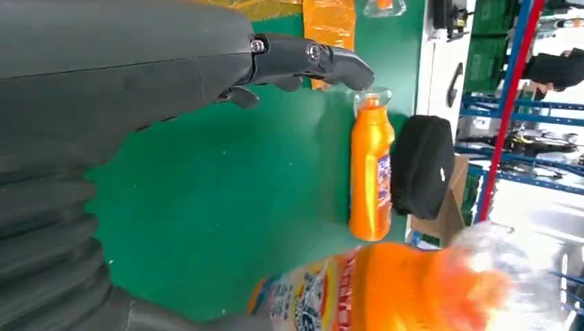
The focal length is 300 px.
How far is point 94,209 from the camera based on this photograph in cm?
23.4

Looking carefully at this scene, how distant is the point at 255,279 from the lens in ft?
1.326

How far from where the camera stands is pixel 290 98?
0.393 meters

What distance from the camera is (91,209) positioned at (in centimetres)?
23.3

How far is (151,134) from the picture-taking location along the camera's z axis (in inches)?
10.35
